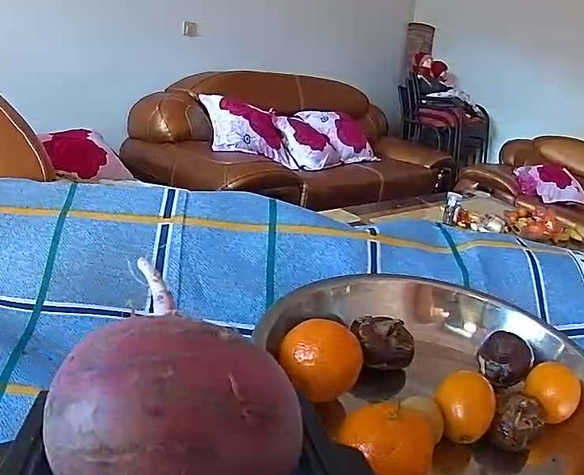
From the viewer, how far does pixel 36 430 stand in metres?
0.082

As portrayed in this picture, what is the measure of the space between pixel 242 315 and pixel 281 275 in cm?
4.2

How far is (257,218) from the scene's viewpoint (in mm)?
364

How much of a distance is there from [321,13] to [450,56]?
144.4 cm

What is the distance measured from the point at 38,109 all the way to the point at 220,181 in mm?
1068

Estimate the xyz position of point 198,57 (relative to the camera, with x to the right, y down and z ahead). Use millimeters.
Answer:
(-525, -1104, 2805)

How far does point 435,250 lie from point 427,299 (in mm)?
52

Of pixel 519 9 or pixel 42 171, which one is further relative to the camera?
pixel 519 9

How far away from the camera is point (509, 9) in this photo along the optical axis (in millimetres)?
3699

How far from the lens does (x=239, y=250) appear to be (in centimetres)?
34.8

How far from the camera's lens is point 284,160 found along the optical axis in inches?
98.31

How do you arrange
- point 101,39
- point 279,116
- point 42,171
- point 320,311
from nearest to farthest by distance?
point 320,311, point 42,171, point 101,39, point 279,116

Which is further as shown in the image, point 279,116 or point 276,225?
point 279,116

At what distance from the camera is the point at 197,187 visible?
7.036 ft

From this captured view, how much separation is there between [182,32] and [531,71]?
291.5 centimetres

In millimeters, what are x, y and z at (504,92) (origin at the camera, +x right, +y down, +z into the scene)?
(1925, -1260, 3883)

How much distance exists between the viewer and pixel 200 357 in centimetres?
8.4

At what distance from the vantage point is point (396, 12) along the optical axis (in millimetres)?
4081

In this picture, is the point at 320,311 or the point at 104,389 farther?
the point at 320,311

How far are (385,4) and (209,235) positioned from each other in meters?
4.239

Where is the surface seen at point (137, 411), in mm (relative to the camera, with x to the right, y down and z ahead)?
(-25, 29, 74)

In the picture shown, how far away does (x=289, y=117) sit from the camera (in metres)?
2.960

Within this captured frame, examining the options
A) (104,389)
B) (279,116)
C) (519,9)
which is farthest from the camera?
(519,9)
